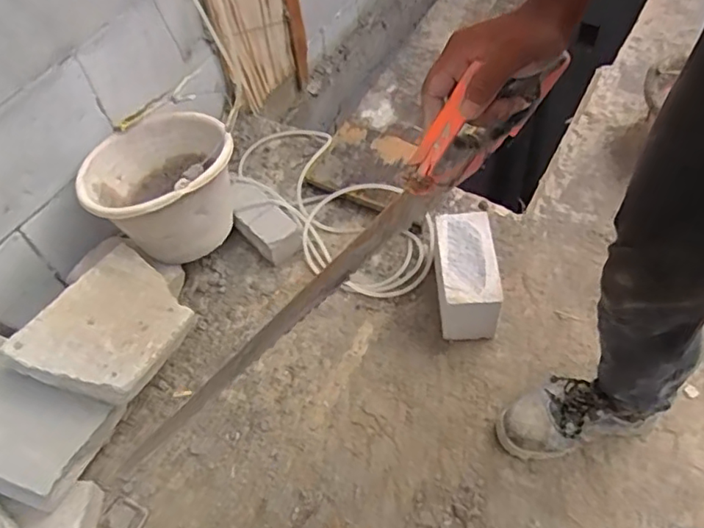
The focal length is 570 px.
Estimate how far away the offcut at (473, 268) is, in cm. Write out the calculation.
Edges: (461, 212), (475, 339)
Physical size ≈ 24.5 cm
Size in the image = √((475 − 461)² + (339 − 212)²) = 128 px
Depth = focal length × physical size / size in the image = 570 × 24.5 / 128 = 109.1 cm
